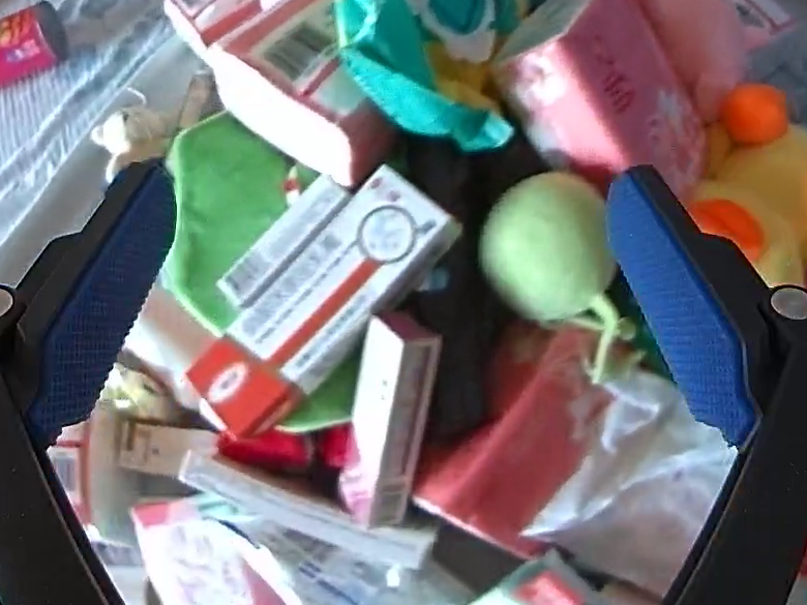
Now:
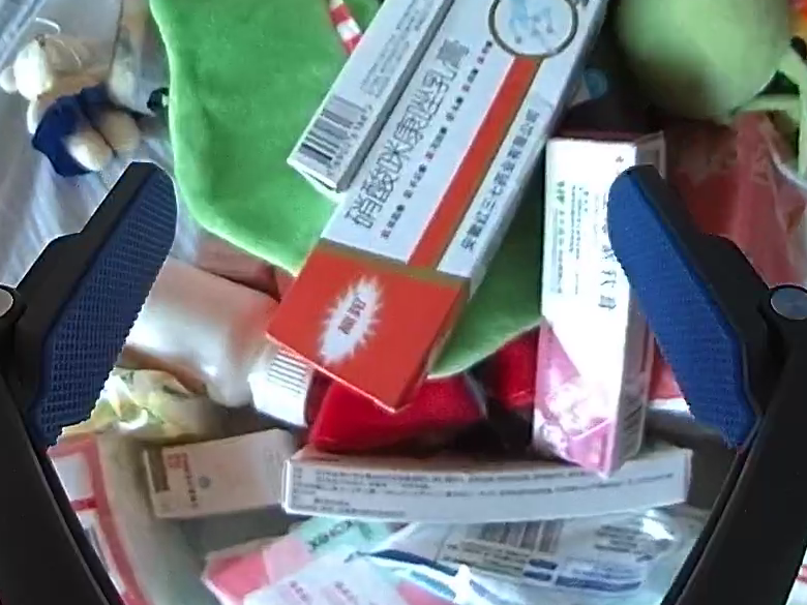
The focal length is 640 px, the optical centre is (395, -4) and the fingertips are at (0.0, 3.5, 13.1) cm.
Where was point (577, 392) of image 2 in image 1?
[359, 471]
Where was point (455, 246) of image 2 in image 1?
[292, 362]
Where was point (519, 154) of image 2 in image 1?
[347, 320]
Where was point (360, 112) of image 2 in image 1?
[264, 265]
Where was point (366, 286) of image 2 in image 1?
[241, 367]
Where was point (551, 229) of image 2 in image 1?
[364, 369]
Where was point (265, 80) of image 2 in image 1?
[231, 220]
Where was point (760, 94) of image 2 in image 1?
[575, 316]
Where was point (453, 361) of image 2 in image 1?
[293, 424]
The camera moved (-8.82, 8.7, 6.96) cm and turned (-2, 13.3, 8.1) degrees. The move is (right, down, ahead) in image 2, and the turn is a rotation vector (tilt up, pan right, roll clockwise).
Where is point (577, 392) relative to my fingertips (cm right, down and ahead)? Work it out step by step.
In image 1: (359, 471)
Lens distortion: too large to triangulate
Estimated depth: about 14.8 cm
Right of the camera: about 5.1 cm
Down from the camera: about 11.0 cm
From the fingertips = (right, down, depth) - fingertips = (5.1, 11.0, 14.8) - (0.0, 3.5, 13.1) = (5.1, 7.5, 1.7) cm
Would closing now pinch that exact spot? no
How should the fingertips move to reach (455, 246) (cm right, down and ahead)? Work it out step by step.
In image 1: (292, 362)
Lens distortion: large, but it has little effect on this depth
With the camera's turn undone = (292, 362) rotated by (2, -13.3, -8.1) degrees = (190, 374)
Shift in x = 190 - 455 = -265 px
Pixels from centre = 190 - 395 = -205 px
Depth = (focal length * move right - pixels from centre * move ahead) / shift = (640 * (-8.82) - (-205) * 6.96) / (-265) = (-5644.8 - (-1426.8)) / (-265) = -4218 / (-265) = 15.9 cm
Right of the camera: about 1.6 cm
Down from the camera: about 6.6 cm
From the fingertips = (right, down, depth) - fingertips = (1.6, 6.6, 15.9) - (0.0, 3.5, 13.1) = (1.6, 3.1, 2.8) cm
Would closing now pinch that exact spot? no
